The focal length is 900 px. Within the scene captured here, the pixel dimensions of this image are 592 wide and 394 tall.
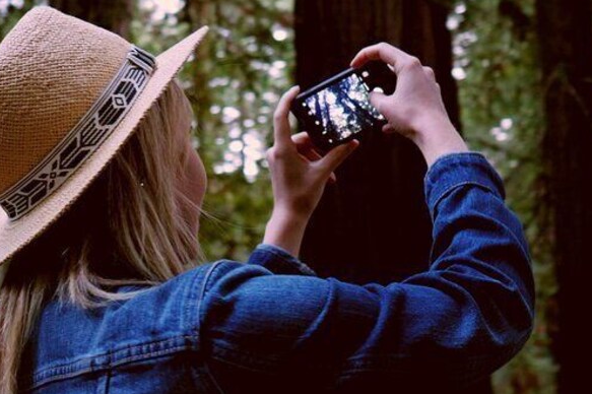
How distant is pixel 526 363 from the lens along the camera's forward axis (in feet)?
21.5

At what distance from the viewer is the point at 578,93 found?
18.5 feet

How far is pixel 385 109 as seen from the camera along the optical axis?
1750 mm

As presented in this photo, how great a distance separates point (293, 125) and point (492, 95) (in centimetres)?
200

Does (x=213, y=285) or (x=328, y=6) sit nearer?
(x=213, y=285)

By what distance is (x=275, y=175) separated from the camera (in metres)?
2.16

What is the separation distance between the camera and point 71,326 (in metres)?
1.57

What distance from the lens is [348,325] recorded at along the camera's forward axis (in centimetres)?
138

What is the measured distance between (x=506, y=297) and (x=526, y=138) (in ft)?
17.0

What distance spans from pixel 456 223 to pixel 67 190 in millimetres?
707

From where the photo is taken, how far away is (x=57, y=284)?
167 centimetres

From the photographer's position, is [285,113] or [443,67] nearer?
[285,113]

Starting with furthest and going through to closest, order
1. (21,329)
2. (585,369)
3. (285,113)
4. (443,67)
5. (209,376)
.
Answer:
1. (585,369)
2. (443,67)
3. (285,113)
4. (21,329)
5. (209,376)

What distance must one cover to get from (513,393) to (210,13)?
3689 mm

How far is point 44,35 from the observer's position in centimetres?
175

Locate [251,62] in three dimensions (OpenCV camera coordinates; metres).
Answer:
(-0.29, -0.87, 5.80)

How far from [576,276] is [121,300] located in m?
4.72

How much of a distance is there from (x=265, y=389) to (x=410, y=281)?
301 mm

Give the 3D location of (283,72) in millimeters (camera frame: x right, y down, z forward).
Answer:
(-82, -840, 6069)

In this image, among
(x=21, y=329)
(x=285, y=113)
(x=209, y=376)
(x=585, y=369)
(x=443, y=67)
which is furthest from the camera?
(x=585, y=369)

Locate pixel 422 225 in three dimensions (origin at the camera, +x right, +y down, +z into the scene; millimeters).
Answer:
(434, 99, 3069)

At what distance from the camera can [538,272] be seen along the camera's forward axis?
7133 mm

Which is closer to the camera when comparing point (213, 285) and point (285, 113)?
point (213, 285)
